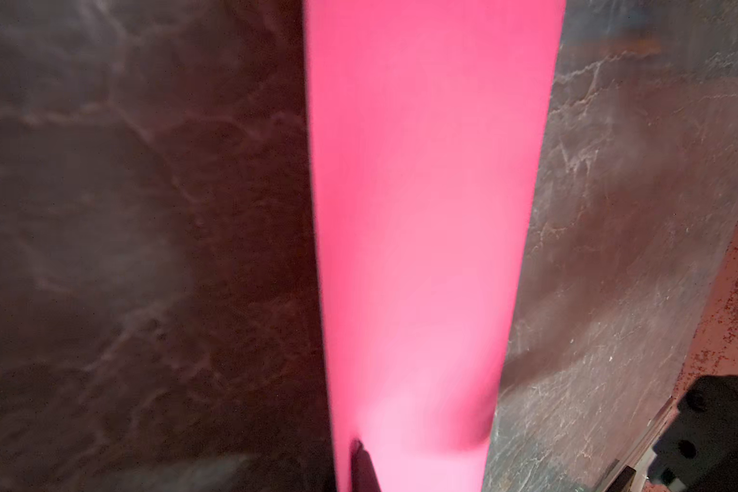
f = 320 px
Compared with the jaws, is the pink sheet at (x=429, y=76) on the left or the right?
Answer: right
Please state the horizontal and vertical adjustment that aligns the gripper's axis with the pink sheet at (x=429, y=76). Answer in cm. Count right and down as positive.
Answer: 1.8, -9.4
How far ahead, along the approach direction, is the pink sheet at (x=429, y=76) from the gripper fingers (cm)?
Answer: 2.4
